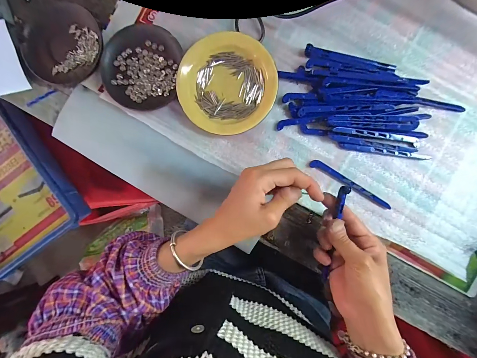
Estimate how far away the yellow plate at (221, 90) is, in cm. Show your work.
Endpoints: (227, 31), (227, 135)
Real size ≈ 14.4 cm
Apparent size = 135 − 31 = 104 px
Focal length ≈ 240 px
Depth = focal length × real size ÷ apparent size = 240 × 14.4 ÷ 104 = 33.2 cm
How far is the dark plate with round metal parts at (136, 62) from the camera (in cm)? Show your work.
Endpoints: (141, 23), (141, 111)
Real size ≈ 12.5 cm
Apparent size = 111 − 23 = 88 px
Depth = focal length × real size ÷ apparent size = 240 × 12.5 ÷ 88 = 34.1 cm
